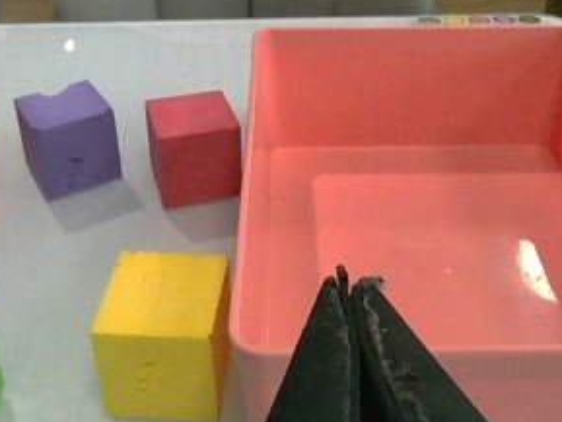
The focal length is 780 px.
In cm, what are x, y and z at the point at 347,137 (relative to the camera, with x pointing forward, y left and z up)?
(62.5, -5.3, 6.0)

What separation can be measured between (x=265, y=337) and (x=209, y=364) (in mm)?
75

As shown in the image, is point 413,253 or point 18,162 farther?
point 18,162

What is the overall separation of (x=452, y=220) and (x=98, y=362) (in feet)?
0.896

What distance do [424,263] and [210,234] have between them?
14.8cm

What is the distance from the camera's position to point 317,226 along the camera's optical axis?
547 mm

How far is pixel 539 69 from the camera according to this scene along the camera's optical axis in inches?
23.23

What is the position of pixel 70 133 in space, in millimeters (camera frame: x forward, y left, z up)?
(553, 152, 56)

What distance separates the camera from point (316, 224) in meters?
0.550

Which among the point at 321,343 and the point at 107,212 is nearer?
the point at 321,343

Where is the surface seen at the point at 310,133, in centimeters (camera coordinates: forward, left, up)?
(62.3, -2.3, 6.3)

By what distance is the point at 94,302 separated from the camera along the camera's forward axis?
1.613ft

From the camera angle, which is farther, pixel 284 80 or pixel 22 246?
pixel 284 80

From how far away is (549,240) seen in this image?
0.534 metres

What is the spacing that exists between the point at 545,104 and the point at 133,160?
0.330 m

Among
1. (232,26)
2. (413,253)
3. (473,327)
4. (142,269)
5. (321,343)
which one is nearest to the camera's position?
(321,343)

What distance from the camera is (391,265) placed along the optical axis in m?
0.515

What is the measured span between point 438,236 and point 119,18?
601 mm

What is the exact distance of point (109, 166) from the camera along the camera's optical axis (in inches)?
23.13

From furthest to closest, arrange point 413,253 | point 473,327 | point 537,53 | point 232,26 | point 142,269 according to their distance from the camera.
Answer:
point 232,26, point 537,53, point 413,253, point 473,327, point 142,269

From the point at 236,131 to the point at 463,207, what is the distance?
0.566 feet

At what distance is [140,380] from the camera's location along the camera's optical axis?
398mm

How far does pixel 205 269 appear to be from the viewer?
1.364 feet
